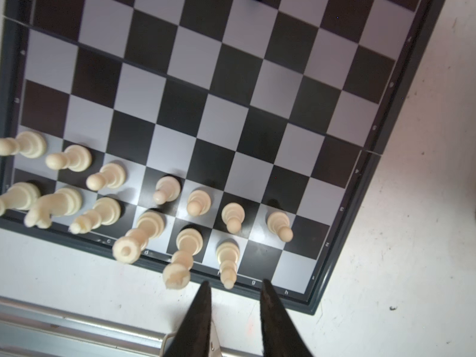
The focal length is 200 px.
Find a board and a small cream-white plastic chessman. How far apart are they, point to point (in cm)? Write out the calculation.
Board: pixel (239, 95), depth ≈ 13.0 cm
Small cream-white plastic chessman: pixel (61, 203), depth ≈ 12.5 cm
Offset across the image ≈ 12.8 cm
Depth offset = 13.0 - 12.5 = 0.5 cm
Total distance = sqrt(offset across the image^2 + depth offset^2) = sqrt(12.8^2 + 0.5^2) = 12.8 cm
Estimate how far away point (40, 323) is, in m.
0.179
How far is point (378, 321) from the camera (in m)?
0.189
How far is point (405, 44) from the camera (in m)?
0.129
